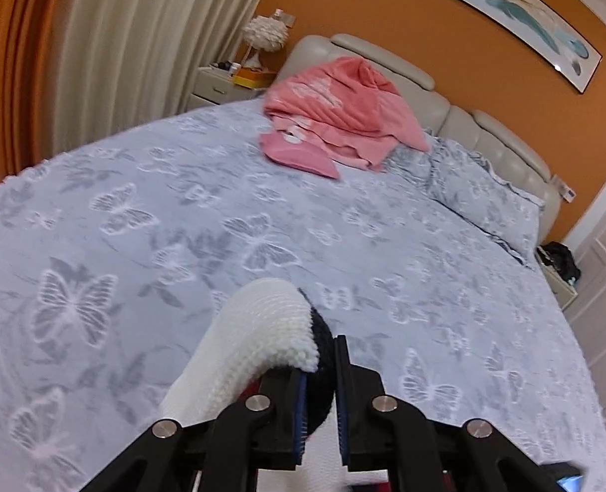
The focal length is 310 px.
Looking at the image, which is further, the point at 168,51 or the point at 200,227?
the point at 168,51

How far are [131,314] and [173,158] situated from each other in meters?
0.42

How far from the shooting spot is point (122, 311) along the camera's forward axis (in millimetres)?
324

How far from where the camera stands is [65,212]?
38.8cm

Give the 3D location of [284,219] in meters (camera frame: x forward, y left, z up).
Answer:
(0.625, 0.039, 0.054)

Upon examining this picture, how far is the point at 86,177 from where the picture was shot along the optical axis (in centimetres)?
46.6

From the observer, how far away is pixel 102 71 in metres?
0.96

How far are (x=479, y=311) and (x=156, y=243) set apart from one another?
72.1 centimetres

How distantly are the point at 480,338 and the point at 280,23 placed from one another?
2.00 metres

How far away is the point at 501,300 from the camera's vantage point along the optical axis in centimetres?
77.3

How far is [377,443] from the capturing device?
0.06 meters

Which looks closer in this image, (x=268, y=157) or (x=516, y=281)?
(x=268, y=157)

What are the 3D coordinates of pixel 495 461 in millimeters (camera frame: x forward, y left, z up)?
(45, -42, -47)

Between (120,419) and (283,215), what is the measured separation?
488 millimetres

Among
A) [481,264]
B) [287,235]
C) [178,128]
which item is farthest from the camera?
[481,264]

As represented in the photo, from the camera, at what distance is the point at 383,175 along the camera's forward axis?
3.730ft

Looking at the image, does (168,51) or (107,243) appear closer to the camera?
(107,243)

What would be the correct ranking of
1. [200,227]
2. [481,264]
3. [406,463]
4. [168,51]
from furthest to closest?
[168,51] → [481,264] → [200,227] → [406,463]

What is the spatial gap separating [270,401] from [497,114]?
2.02m

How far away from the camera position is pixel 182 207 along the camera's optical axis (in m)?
0.52

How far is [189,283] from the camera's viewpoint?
404 millimetres

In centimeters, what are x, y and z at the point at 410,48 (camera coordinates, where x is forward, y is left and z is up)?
(146.0, -60.9, 118.1)

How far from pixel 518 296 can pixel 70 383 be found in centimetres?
116.9
